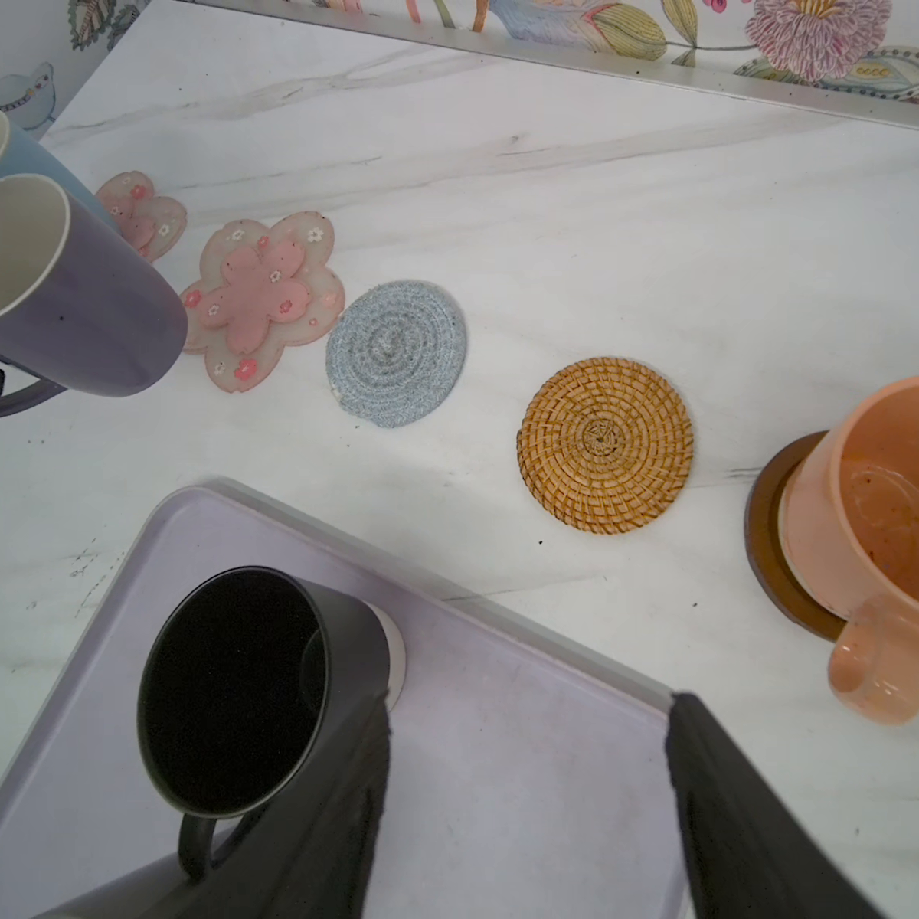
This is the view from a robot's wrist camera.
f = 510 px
- Someone directly in front of the camera, looking back at it, wants to face the brown wooden coaster at x=762, y=518. Should they turn right or left?
= left
- With pixel x increasing to the right, is the image centre's x minus the brown wooden coaster at x=762, y=518's x-coordinate positive or negative?
= negative
